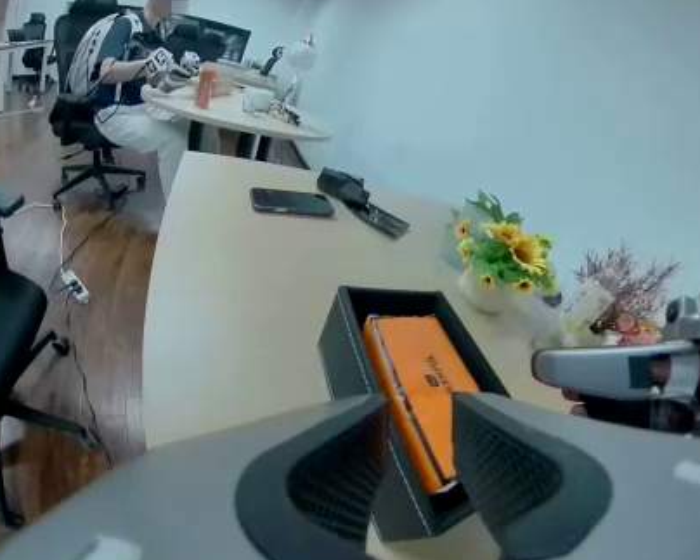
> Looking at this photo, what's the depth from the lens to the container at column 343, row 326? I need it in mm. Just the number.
226
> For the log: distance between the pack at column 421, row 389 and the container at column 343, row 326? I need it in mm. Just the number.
83
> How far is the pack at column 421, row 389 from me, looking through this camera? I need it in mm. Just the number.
196
